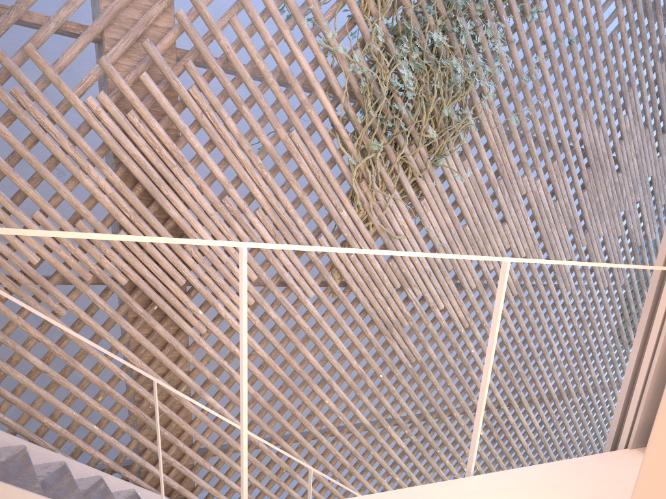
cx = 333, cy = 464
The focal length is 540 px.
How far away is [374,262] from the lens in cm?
258

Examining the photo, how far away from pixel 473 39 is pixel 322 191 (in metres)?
1.08

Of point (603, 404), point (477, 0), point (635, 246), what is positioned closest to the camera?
point (477, 0)

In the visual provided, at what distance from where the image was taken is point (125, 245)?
1.97 m

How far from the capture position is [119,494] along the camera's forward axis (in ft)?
7.32

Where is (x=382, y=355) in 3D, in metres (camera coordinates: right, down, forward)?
(0.26, -0.57, 2.82)

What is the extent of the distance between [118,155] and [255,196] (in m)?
0.53

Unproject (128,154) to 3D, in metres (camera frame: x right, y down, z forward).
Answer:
(-0.74, -1.11, 1.93)

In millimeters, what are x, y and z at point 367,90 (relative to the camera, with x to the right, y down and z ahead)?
(144, -1554, 2222)

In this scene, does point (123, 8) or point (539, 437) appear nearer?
point (123, 8)

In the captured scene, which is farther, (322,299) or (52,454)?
(322,299)

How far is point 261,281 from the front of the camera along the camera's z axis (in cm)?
241

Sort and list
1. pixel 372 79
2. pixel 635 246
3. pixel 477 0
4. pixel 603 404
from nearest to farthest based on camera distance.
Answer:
pixel 372 79
pixel 477 0
pixel 635 246
pixel 603 404

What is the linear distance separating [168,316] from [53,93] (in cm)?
181

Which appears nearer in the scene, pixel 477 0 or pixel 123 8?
pixel 123 8

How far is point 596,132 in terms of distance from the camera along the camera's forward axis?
3.10m

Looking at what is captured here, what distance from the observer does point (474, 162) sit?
2.69 meters

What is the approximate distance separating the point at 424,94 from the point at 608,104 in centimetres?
140

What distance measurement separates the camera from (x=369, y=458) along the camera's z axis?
483cm

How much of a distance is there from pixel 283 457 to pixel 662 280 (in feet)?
10.8

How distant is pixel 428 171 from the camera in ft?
8.48

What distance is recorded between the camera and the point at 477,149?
8.86 feet

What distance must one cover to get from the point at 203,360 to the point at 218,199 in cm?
65
